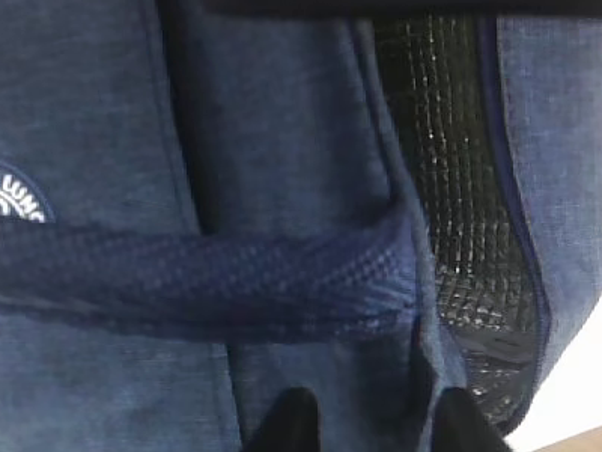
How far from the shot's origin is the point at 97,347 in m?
0.175

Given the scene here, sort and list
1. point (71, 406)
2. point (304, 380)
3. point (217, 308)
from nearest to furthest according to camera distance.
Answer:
point (217, 308), point (304, 380), point (71, 406)

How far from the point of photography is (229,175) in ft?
0.482

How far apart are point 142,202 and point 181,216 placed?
1.0 centimetres

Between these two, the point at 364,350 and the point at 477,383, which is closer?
the point at 364,350

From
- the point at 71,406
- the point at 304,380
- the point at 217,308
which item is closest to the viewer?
the point at 217,308

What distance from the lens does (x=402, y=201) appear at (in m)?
0.109

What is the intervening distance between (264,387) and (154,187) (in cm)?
4.8

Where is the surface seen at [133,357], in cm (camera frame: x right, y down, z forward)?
(-3.8, 3.0, 17.1)

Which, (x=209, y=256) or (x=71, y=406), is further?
(x=71, y=406)

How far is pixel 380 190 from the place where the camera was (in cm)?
11.0

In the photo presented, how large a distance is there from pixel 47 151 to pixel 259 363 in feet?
0.224

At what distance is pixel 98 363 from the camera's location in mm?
175

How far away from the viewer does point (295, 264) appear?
9.9 cm

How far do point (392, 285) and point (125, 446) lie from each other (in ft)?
0.335

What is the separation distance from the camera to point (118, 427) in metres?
0.177

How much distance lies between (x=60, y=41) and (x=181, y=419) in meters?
0.086

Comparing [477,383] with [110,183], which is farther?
[477,383]

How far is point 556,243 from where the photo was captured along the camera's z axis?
7.58 inches

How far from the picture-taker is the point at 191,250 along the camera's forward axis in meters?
0.096

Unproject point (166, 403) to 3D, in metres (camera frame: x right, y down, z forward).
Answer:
(-0.030, 0.040, 0.170)

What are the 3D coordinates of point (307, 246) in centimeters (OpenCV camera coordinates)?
(0.1, 0.3, 10.1)

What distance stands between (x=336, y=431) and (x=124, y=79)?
8.5 centimetres
